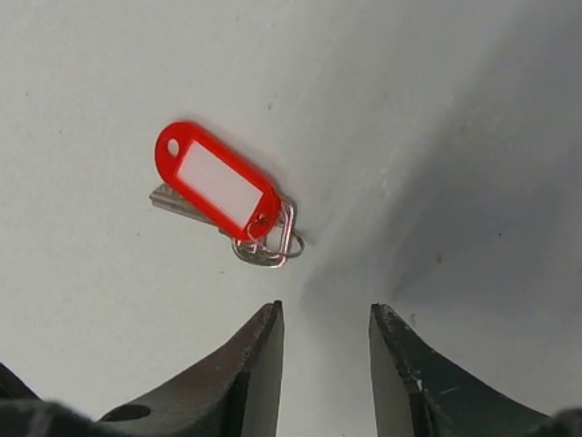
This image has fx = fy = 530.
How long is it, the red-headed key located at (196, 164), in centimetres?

Somewhere around 4.8cm.

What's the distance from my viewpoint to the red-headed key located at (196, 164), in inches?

Somewhere near 6.6in.

